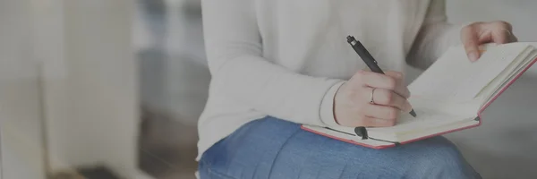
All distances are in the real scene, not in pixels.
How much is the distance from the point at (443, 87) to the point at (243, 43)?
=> I'd say 1 ft.
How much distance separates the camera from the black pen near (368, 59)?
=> About 4 ft.
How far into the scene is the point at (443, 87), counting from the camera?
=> Its depth is about 4 ft.
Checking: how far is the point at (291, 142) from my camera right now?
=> The point at (291, 142) sits about 4 ft away.
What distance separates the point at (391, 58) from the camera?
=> 4 ft, roughly.
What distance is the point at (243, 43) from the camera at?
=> Its depth is about 4 ft.
